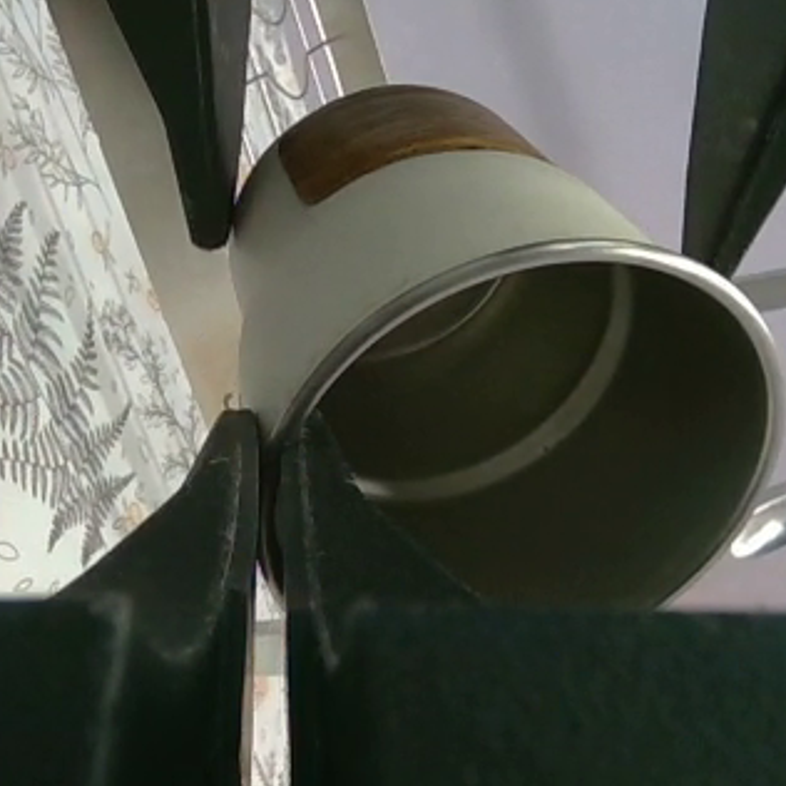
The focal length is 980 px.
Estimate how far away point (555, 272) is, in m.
0.18
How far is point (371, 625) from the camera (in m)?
0.04
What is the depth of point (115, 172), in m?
0.31
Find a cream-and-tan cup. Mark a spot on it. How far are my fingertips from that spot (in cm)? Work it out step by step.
Where the fingertips would meet: pixel (272, 430), depth ≈ 14.9 cm
Cream-and-tan cup: pixel (543, 386), depth ≈ 18.3 cm
Ahead = object depth - fingertip depth = 18.3 - 14.9 = 3.4 cm
Right of the fingertips ≈ 5.0 cm
Down from the fingertips ≈ -0.4 cm
Total distance = √(ahead² + right² + down²) = √(3.4² + 5.0² + (-0.4)²) = 6.1 cm
